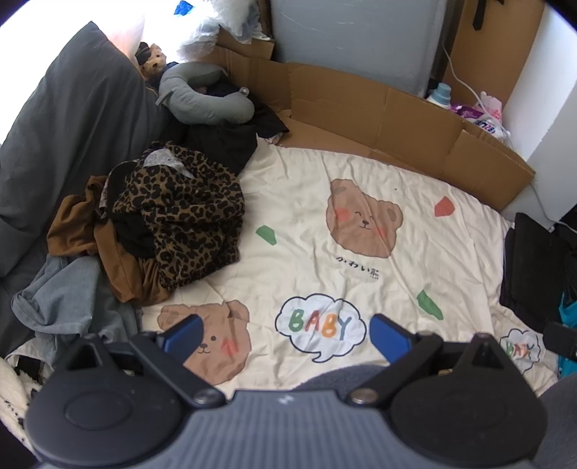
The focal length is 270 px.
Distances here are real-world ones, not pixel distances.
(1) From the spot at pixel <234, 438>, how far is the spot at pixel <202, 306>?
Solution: About 19.7 inches
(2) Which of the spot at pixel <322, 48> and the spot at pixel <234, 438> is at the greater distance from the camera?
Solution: The spot at pixel <322, 48>
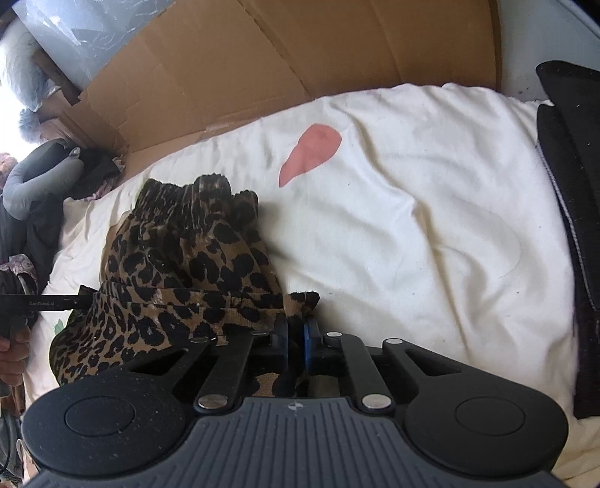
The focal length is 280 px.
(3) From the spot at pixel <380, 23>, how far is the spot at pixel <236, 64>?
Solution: About 7.6 inches
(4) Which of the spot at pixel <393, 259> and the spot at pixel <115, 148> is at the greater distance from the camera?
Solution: The spot at pixel <115, 148>
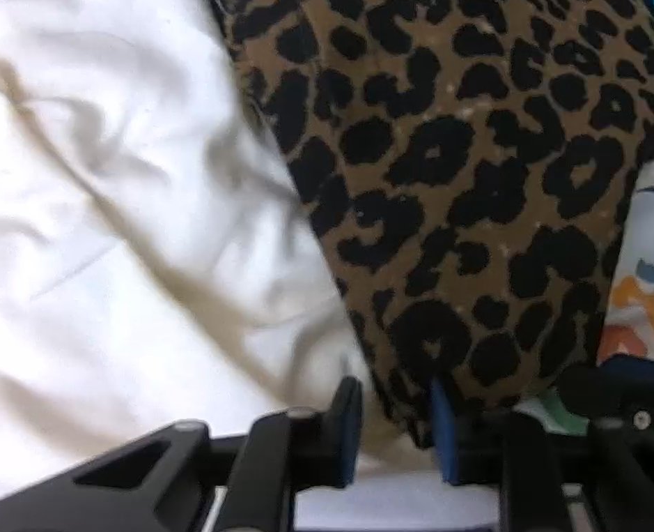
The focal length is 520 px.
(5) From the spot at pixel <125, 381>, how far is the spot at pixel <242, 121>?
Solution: About 4.1 inches
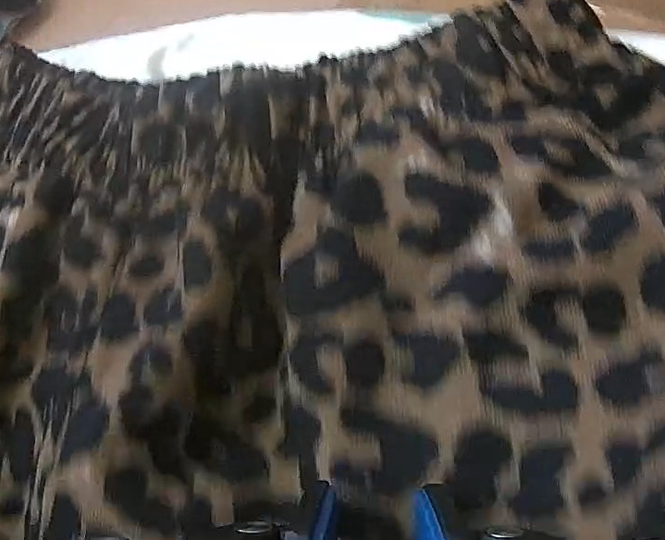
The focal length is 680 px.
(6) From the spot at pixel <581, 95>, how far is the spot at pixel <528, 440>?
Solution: About 4.7 inches
